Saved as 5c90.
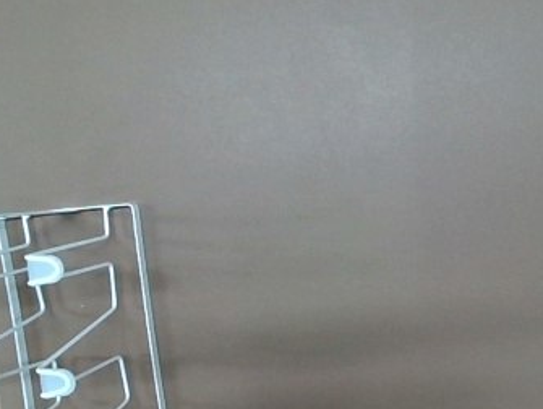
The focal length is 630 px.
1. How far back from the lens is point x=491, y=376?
From the viewpoint of this photo, point x=491, y=376 is 548 mm away.
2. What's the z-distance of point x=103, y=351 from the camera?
Along the camera's viewing axis, point x=103, y=351 is 592 mm out.
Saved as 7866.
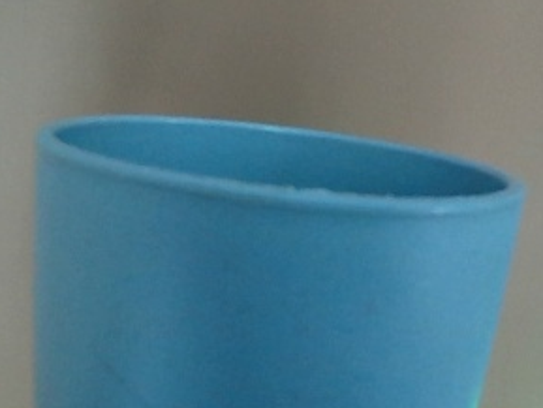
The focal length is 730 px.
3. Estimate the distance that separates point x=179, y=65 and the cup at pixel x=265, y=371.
Between point x=179, y=65 and the cup at pixel x=265, y=371, the distance is 374 mm.
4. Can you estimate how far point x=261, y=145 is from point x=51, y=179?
The straight-line distance between point x=51, y=179 and point x=261, y=145 is 68 mm.
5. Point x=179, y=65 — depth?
Relative to the camera, point x=179, y=65 sits at a depth of 449 mm.
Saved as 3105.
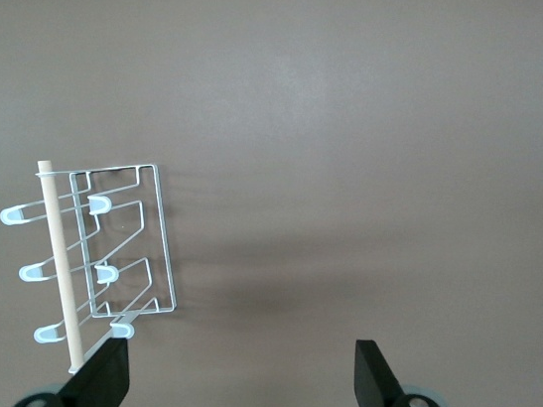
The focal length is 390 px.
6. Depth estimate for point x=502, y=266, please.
The range from the camera to point x=502, y=266 is 567 mm.
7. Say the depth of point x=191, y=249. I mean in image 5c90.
The distance from the camera to point x=191, y=249 is 578 mm.
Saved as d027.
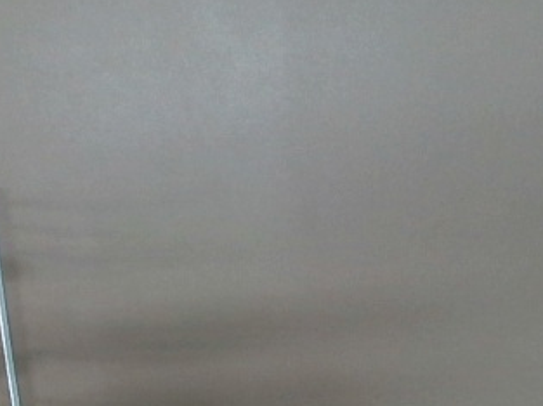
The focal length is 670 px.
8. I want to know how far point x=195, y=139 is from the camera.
Point x=195, y=139 appears at a camera distance of 557 mm.
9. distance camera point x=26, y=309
From the lens, point x=26, y=309 is about 554 mm away.
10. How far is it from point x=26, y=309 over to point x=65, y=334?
The distance of point x=26, y=309 from point x=65, y=334 is about 39 mm.
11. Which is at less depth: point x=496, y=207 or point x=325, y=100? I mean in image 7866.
Of the two, point x=496, y=207 and point x=325, y=100, the one nearest the camera is point x=496, y=207.
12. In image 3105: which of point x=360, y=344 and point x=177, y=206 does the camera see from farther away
Of point x=360, y=344 and point x=177, y=206, the one with the larger depth is point x=177, y=206.
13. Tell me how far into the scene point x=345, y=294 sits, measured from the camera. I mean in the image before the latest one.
From the lens, point x=345, y=294 is about 582 mm away.
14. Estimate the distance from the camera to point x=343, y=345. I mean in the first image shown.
Point x=343, y=345 appears at a camera distance of 564 mm.
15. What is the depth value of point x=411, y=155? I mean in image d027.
The camera sees point x=411, y=155 at a depth of 572 mm.
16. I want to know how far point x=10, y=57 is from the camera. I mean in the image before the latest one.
The camera sees point x=10, y=57 at a depth of 554 mm.
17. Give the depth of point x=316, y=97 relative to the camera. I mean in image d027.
Judging by eye, point x=316, y=97 is 563 mm from the camera.
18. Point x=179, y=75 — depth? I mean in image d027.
Point x=179, y=75 appears at a camera distance of 553 mm.
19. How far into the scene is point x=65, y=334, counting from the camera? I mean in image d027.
Point x=65, y=334 appears at a camera distance of 558 mm.
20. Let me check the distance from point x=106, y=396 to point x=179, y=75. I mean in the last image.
The real-world distance between point x=106, y=396 and point x=179, y=75 is approximately 281 mm.
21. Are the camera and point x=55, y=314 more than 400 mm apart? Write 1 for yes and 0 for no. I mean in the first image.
1
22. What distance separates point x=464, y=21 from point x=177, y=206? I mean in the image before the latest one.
distance from point x=464, y=21 to point x=177, y=206 is roughly 481 mm
